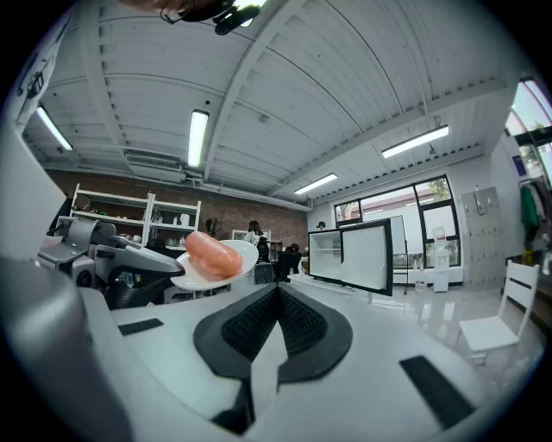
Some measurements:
How far away does the spot at (353, 116) sit from the point where this was shot? Round it. Say it as you would aloud.
one hundred forty-eight centimetres
Is the spot at (260, 247) farther from the camera than the spot at (354, 169), or is it the other way around?
the spot at (354, 169)
Pick the farther one: the spot at (166, 155) or the sausage.
the spot at (166, 155)
